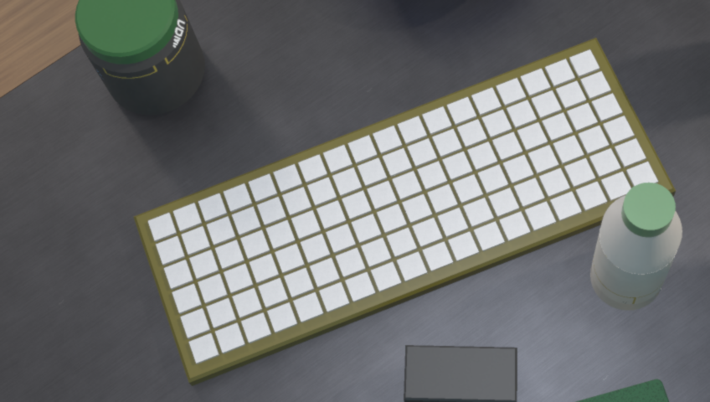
<question>In this picture, how far from the camera is the keyboard at [395, 209]? Use cm.</question>
<answer>About 89.5 cm.</answer>
<question>the bottle at [635, 247] or the spot at pixel [277, 62] nearer to camera</question>
<answer>The bottle at [635, 247].</answer>
<question>Estimate the true distance between the bottle at [635, 247] and the jar at [141, 52]. Use cm.</question>
<answer>About 35.3 cm.</answer>
<question>camera to the jar at [141, 52] distance pls
Use cm.</question>
<answer>About 87.4 cm.</answer>
<question>Give me the direct distance from the keyboard at [395, 209] to the spot at pixel [154, 384]. Use cm.</question>
<answer>About 20.5 cm.</answer>
<question>Quick one: depth of the spot at pixel [154, 384]? Use cm.</question>
<answer>About 88.4 cm.</answer>
<question>What's the length of the vector from the spot at pixel [277, 62] to the spot at pixel [456, 108]? Use cm.</question>
<answer>About 14.4 cm.</answer>
<question>Depth of the spot at pixel [141, 95] from the viewer? Use cm.</question>
<answer>About 92.1 cm.</answer>
